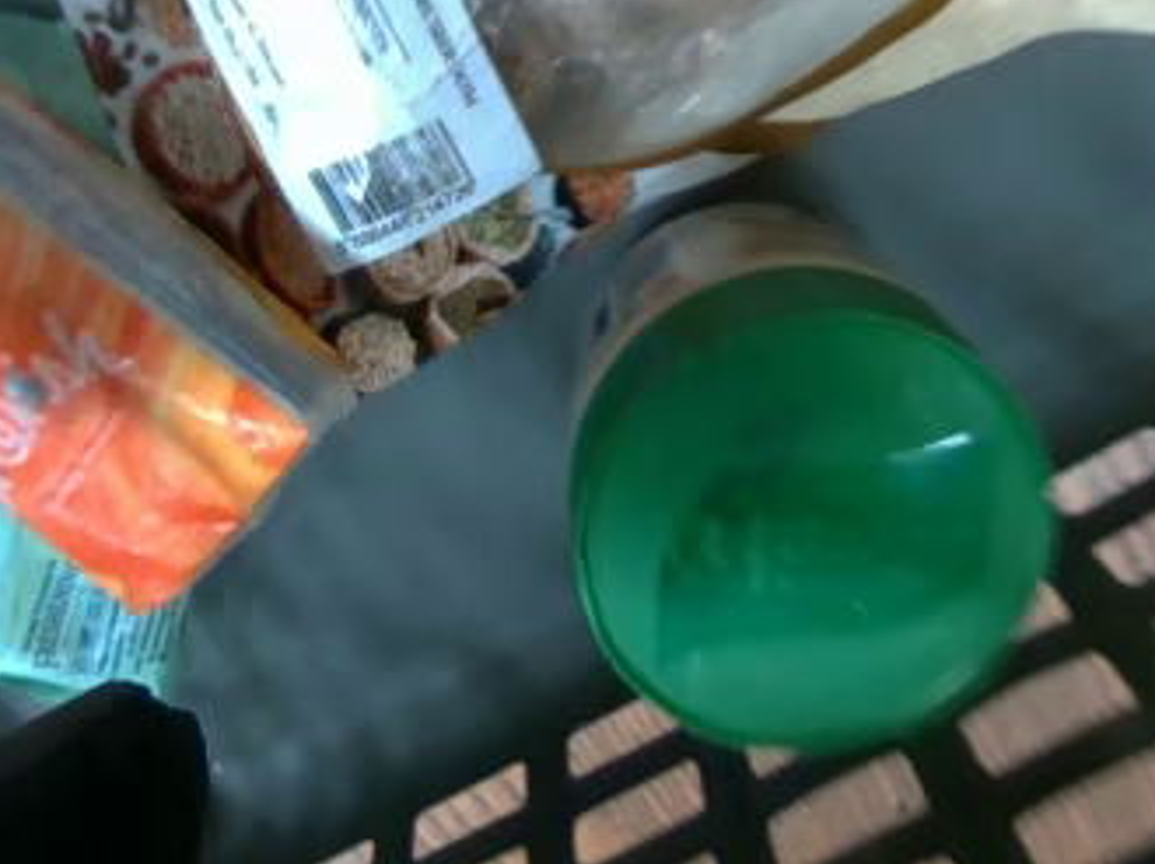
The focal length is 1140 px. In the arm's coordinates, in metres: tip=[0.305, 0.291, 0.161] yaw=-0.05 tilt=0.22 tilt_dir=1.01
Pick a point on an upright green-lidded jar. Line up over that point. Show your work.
Upright green-lidded jar: at (803, 522)
Spot straight below the gripper: (650, 491)
Error right in the picture ≈ 0.020 m
Error up in the picture ≈ -0.004 m
Picture right, in the arm's axes = (cos(yaw), sin(yaw)) = (cos(-0.05), sin(-0.05)) = (0.999, -0.050)
Picture up, in the arm's axes = (-sin(yaw), cos(yaw)) = (0.050, 0.999)
Move = error right × picture right + error up × picture up = 0.020 × (0.999, -0.050) + (-0.004) × (0.050, 0.999) = (0.020, -0.005) m
New position = tip + move = (0.305, 0.291) + (0.020, -0.005) = (0.325, 0.286) m
Distance to move = √(0.020² + (-0.005)²) = 0.021 m
Lined up before moving (within 0.02 m)? 0.021 ≥ 0.02, so no
